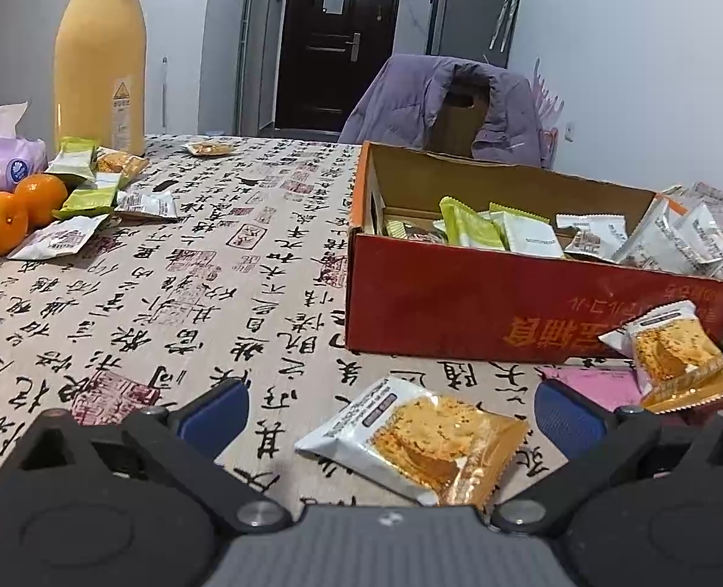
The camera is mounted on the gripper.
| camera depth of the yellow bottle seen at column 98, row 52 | 43.3 centimeters |
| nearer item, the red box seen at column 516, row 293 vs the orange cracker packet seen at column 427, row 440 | the orange cracker packet |
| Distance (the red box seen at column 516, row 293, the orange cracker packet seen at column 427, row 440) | 9.1 centimeters |
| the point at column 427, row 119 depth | 117.0 centimeters |
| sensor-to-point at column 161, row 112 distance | 247.2 centimeters |
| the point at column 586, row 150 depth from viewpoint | 165.6 centimeters |
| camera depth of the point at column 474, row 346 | 24.0 centimeters |
